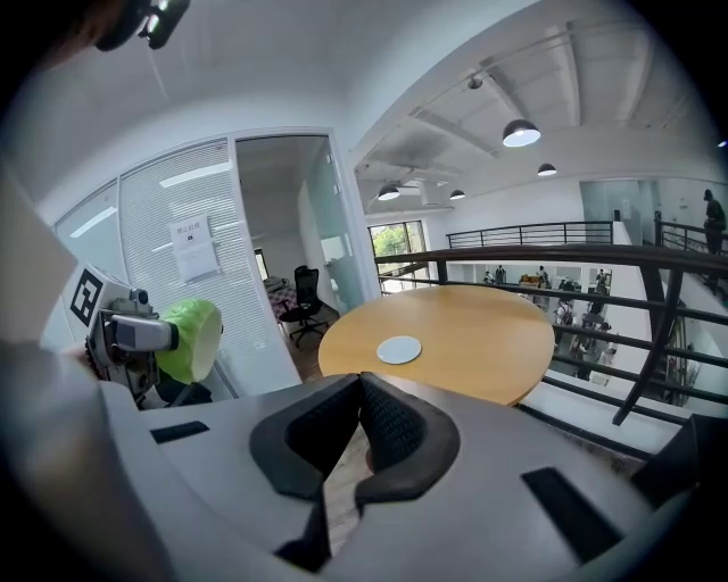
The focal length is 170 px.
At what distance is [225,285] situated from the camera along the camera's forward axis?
1130mm

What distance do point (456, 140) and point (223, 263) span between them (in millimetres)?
5729

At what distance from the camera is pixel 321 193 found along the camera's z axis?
6.260 feet

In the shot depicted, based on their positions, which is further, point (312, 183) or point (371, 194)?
point (371, 194)

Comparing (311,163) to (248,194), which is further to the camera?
(248,194)

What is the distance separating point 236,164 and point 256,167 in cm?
269.8

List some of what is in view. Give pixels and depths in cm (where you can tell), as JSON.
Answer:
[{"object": "cabbage", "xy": [190, 340]}, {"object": "dish", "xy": [397, 349], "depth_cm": 57.5}]

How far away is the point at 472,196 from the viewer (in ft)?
17.570

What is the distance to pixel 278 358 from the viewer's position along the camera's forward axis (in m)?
1.377

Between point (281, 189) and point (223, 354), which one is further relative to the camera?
point (281, 189)

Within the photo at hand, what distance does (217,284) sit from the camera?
1.094m

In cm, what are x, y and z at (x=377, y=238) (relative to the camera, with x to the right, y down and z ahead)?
(46.0, -171.8, 582.2)

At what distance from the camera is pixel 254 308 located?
49.51 inches

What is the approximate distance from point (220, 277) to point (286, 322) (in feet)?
4.566

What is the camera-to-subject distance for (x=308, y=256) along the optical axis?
421.4 cm

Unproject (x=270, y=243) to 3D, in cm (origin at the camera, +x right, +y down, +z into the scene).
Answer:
(-239.1, -111.7, 400.3)

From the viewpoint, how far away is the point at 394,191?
142.76 inches

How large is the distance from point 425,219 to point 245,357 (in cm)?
713.9
